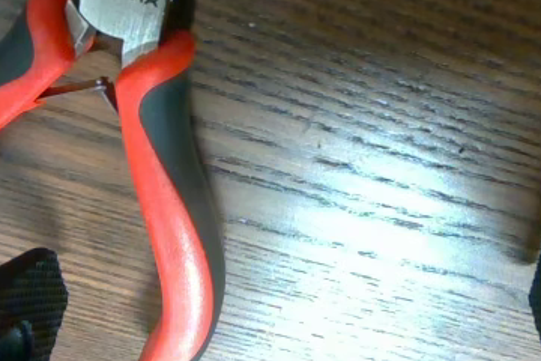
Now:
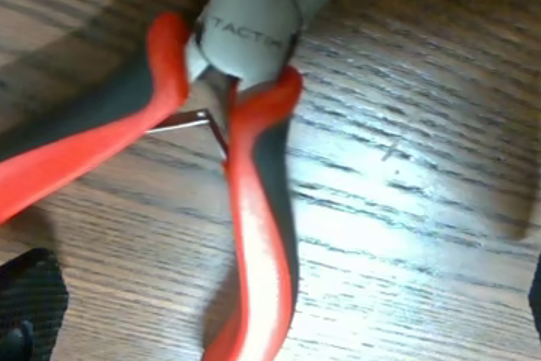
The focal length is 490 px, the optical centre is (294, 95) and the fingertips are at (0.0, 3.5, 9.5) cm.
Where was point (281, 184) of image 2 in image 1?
[191, 156]
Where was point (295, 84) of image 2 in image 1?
[182, 46]
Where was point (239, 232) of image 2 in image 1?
[144, 207]
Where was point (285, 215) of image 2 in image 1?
[196, 190]
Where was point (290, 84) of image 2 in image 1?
[175, 46]
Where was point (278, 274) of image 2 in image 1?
[194, 255]
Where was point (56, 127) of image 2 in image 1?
out of view
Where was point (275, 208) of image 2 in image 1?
[177, 180]
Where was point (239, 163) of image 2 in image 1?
[131, 129]
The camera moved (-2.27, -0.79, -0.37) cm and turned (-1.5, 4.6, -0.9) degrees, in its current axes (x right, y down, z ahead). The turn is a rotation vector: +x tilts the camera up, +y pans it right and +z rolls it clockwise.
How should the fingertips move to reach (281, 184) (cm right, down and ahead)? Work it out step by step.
In image 1: (191, 156)
Lens distortion: small
With the camera's turn undone = (191, 156) rotated by (1.5, -4.6, 0.9) degrees = (149, 142)
Shift in x = 149 - 281 = -132 px
Pixels from centre = 149 - 294 = -145 px
Depth = (focal length * move right - pixels from centre * move ahead) / shift = (490 * (-2.27) - (-145) * (-0.37)) / (-132) = (-1112.3 - 53.65) / (-132) = -1165.95 / (-132) = 8.8 cm
Right of the camera = (x - centre x) * depth / focal length = (281 - 294) * 8.8 / 490 = -0.2 cm
Down from the camera = (y - centre y) * depth / focal length = (184 - 95) * 8.8 / 490 = 1.6 cm
Offset = (right, down, depth) - fingertips = (-0.2, 1.6, 8.8) - (0.0, 3.5, 9.5) = (-0.2, -1.9, -0.7) cm
Is that point where the fingertips would close? no
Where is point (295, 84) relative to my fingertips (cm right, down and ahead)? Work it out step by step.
In image 1: (182, 46)
Lens distortion: small
With the camera's turn undone = (182, 46) rotated by (1.5, -4.6, 0.9) degrees = (140, 30)
Shift in x = 140 - 295 = -155 px
Pixels from centre = 140 - 294 = -154 px
Depth = (focal length * move right - pixels from centre * move ahead) / shift = (490 * (-2.27) - (-154) * (-0.37)) / (-155) = (-1112.3 - 56.98) / (-155) = -1169.28 / (-155) = 7.5 cm
Right of the camera = (x - centre x) * depth / focal length = (295 - 294) * 7.5 / 490 = 0.0 cm
Down from the camera = (y - centre y) * depth / focal length = (84 - 95) * 7.5 / 490 = -0.2 cm
Offset = (right, down, depth) - fingertips = (0.0, -0.2, 7.5) - (0.0, 3.5, 9.5) = (0.0, -3.7, -2.0) cm
Is that point where the fingertips would close? no
